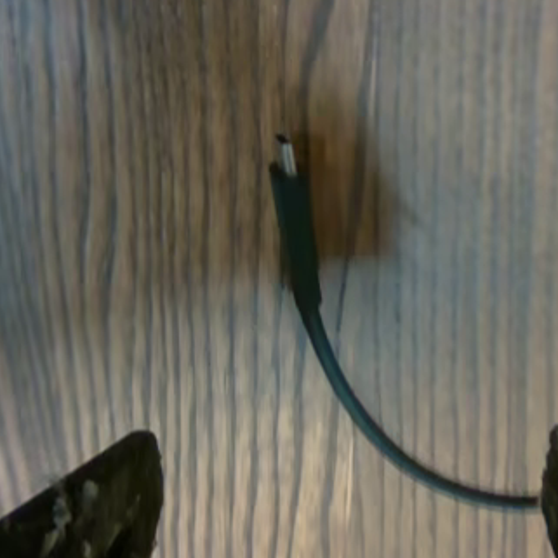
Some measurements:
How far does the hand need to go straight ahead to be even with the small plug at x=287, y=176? about 4.9 centimetres
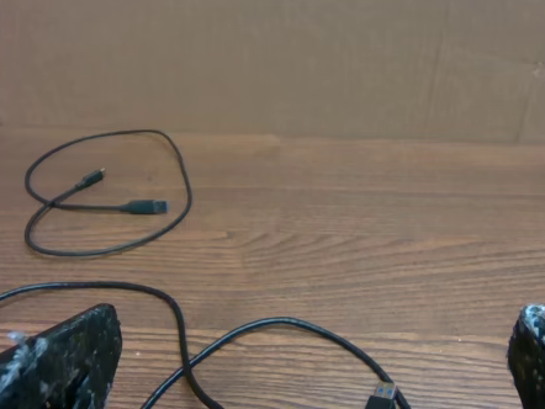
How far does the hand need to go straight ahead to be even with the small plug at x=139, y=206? about 30.4 centimetres
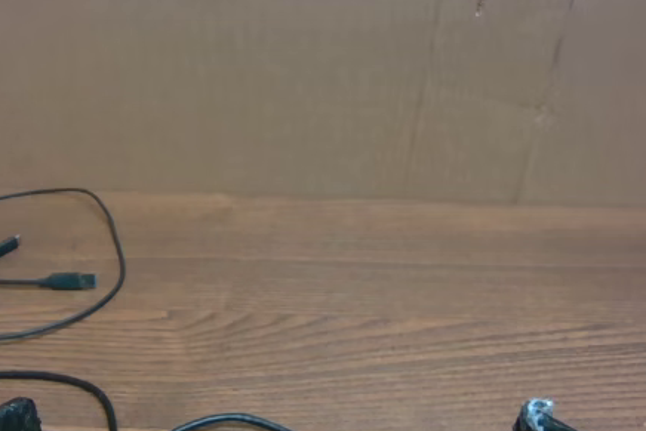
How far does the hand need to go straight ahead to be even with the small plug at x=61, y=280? about 30.6 centimetres
